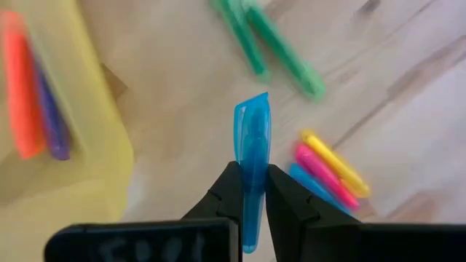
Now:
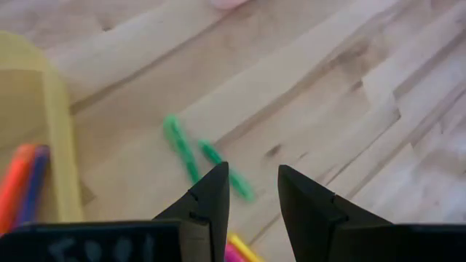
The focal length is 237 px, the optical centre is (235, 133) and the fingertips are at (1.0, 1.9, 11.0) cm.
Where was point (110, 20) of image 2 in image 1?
out of view
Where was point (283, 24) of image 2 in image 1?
out of view
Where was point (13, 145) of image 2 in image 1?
out of view
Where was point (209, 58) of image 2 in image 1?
out of view
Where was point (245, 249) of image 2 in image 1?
[328, 154]
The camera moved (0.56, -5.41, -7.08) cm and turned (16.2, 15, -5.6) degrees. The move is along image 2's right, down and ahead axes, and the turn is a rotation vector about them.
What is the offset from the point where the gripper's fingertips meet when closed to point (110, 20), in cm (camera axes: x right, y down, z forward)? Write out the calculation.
Same point in image 1: out of view, so can't triangulate
Estimated depth ≈ 19.3 cm
Right of the camera ≈ -10.3 cm
Down from the camera ≈ -9.4 cm
Offset = (right, down, depth) − fingertips = (-10.3, -9.4, 19.3) − (1.0, 1.9, 11.0) = (-11.3, -11.3, 8.3) cm
Is that point where the fingertips would close? no
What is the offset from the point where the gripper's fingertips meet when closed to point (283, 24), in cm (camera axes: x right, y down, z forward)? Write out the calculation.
Same point in image 1: out of view, so can't triangulate
Estimated depth ≈ 25.4 cm
Right of the camera ≈ 5.3 cm
Down from the camera ≈ -11.8 cm
Offset = (right, down, depth) − fingertips = (5.3, -11.8, 25.4) − (1.0, 1.9, 11.0) = (4.3, -13.7, 14.4) cm
Is that point where the fingertips would close? no
